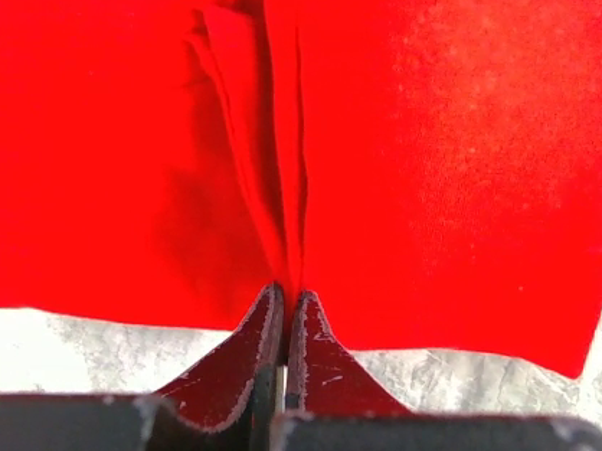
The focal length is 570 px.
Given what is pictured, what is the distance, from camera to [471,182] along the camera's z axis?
0.704 feet

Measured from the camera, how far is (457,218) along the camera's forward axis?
215 millimetres

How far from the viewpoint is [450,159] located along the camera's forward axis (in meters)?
0.211

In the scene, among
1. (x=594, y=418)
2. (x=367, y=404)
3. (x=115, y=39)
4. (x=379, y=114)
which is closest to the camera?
(x=367, y=404)

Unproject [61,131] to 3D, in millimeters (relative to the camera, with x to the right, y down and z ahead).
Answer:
(-77, -30, 183)

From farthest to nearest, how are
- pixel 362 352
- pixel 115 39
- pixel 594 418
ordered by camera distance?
pixel 594 418 → pixel 362 352 → pixel 115 39

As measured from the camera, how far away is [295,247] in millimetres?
171

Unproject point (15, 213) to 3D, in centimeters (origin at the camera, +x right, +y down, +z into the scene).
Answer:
(-9.2, -0.4, 18.3)

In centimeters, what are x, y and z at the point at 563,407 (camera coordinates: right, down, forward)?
(12.3, 8.5, 25.7)

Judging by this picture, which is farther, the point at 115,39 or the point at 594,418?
the point at 594,418

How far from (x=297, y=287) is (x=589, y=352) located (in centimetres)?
17.2

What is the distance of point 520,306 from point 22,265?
0.186 m

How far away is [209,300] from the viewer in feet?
0.649

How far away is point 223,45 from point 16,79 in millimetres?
65

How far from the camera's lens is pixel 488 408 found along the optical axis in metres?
0.246

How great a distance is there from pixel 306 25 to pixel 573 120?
0.114 metres

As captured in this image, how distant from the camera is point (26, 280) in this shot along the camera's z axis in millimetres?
185

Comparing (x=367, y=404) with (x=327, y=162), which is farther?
(x=327, y=162)

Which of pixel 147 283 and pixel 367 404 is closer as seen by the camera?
pixel 367 404

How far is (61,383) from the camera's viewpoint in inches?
7.74

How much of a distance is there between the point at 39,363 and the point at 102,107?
9.0cm

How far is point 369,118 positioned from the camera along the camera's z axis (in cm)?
20.3

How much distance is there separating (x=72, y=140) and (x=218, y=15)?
0.203 feet
